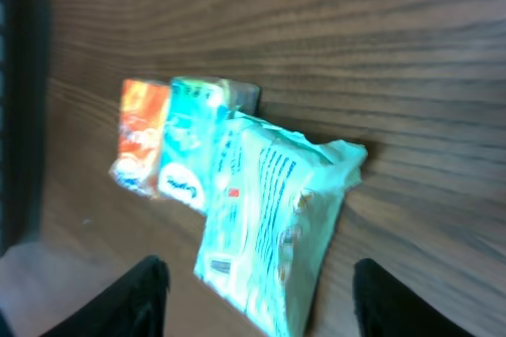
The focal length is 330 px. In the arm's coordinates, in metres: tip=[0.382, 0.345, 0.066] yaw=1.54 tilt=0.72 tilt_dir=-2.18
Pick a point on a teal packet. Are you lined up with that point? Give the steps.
Teal packet: pixel (283, 177)
Where the gripper would land, going straight down: (361, 220)
Offset right in the image ≈ -0.019 m
Offset up in the image ≈ 0.023 m
Image right, in the arm's axes = (cos(yaw), sin(yaw)) = (cos(1.54), sin(1.54)) = (0.031, 1.000)
Image up, in the arm's axes = (-sin(yaw), cos(yaw)) = (-1.000, 0.031)
Move = offset right × image right + offset up × image up = -0.019 × (0.031, 1.000) + 0.023 × (-1.000, 0.031) = (-0.024, -0.018) m
New position = tip + move = (0.382, 0.345) + (-0.024, -0.018) = (0.358, 0.327) m
Length of the move = √((-0.024)² + (-0.018)²) = 0.030 m
Lined up (within 0.02 m)? 0.030 ≥ 0.02, so no
